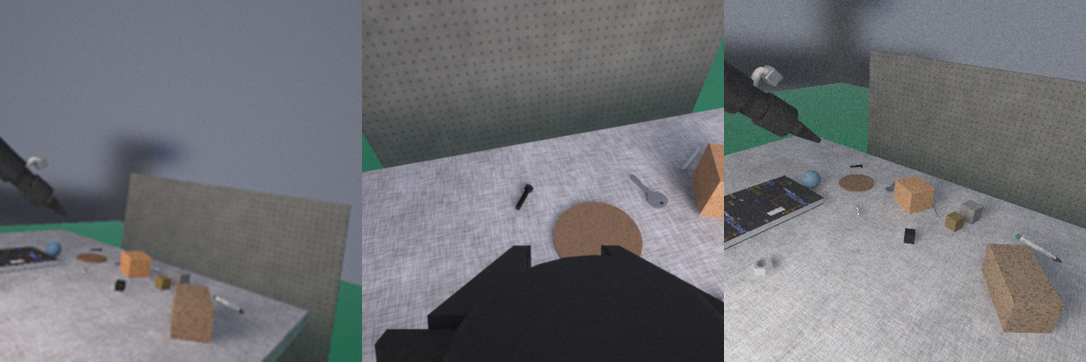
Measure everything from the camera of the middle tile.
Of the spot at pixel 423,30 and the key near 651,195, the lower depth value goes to the key near 651,195.
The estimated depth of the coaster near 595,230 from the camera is 28.5 centimeters.
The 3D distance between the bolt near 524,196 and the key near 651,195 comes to 14.2 centimeters.
